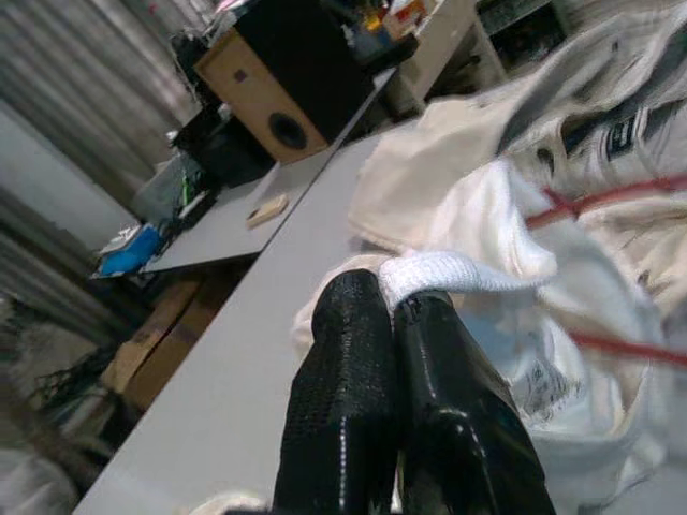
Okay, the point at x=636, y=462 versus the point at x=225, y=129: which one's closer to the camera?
The point at x=636, y=462.
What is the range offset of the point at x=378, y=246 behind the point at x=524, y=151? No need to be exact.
17 cm.
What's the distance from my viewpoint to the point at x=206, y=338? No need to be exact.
73 cm.
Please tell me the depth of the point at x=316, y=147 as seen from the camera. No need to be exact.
101 cm.
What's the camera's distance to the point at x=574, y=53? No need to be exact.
44 cm.
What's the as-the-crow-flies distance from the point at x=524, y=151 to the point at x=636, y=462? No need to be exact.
27 cm.
